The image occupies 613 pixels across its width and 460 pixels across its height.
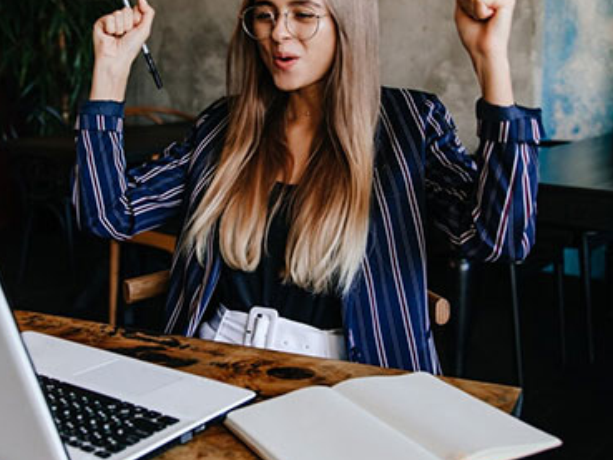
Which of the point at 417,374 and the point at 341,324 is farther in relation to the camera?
the point at 341,324

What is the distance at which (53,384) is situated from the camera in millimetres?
994

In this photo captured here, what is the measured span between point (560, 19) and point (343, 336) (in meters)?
2.84

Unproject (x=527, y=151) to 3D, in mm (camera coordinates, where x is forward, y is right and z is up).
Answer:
(1359, 367, 131)

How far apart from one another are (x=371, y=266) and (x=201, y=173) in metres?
0.42

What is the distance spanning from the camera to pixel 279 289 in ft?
4.96

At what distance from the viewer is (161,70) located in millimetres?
5514

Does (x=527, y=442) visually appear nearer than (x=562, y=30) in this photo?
Yes

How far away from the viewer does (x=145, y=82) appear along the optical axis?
5.64 m

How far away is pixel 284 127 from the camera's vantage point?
5.35ft

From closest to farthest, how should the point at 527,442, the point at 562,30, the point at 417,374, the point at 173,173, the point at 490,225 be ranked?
the point at 527,442
the point at 417,374
the point at 490,225
the point at 173,173
the point at 562,30

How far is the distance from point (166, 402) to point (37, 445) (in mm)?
249

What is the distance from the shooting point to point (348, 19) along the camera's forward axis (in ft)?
4.83

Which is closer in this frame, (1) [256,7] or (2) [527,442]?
(2) [527,442]

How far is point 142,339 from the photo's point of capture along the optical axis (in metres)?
1.23

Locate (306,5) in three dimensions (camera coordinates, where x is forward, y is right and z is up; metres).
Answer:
(1.45, 0.00, 0.41)

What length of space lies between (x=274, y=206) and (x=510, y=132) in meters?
0.45

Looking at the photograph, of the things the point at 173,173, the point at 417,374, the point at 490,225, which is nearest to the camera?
the point at 417,374

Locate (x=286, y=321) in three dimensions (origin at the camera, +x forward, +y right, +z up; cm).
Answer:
(147, -4, -17)

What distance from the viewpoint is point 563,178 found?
2.37 m

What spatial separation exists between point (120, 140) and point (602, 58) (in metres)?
2.82

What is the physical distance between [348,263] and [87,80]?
4.20 m

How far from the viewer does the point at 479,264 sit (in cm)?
243
